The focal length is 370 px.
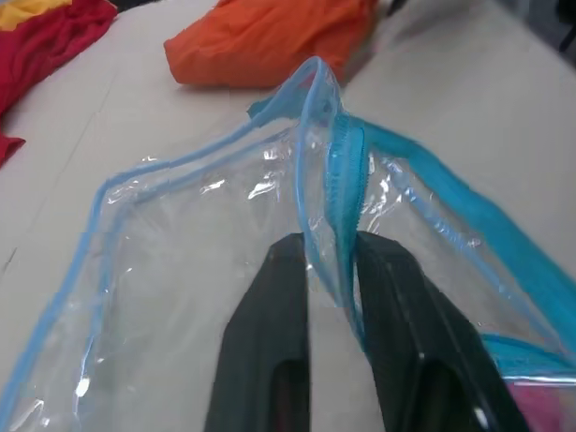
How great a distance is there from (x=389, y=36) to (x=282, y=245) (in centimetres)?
34.2

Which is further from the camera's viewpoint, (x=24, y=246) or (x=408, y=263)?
(x=24, y=246)

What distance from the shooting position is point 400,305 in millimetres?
65

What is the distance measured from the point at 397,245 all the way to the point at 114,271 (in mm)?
193

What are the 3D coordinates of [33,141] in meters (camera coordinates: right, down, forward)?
(-0.288, -0.085, 0.414)

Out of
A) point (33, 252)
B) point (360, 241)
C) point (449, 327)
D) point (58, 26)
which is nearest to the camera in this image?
point (449, 327)

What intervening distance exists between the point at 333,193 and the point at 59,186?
1.053ft

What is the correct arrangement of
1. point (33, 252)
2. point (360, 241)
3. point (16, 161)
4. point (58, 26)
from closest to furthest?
point (360, 241) → point (33, 252) → point (16, 161) → point (58, 26)

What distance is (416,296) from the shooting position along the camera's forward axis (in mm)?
66

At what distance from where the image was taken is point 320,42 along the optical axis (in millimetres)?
306

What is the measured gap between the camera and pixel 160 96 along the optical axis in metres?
0.411

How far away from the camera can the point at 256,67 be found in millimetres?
320

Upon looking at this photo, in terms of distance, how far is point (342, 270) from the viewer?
9.0 cm

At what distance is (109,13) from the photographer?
24.34 inches

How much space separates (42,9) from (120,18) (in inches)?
4.92

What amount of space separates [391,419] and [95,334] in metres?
0.179

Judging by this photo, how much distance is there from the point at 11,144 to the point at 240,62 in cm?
29.3

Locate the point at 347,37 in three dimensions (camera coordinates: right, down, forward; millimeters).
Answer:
(50, -151, 311)

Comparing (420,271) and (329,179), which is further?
(329,179)

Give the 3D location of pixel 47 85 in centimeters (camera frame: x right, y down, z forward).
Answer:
(-34.7, -18.8, 52.9)

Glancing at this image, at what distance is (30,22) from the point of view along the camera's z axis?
1.727 feet

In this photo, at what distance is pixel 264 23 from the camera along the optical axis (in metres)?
0.310

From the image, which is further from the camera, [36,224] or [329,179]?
[36,224]
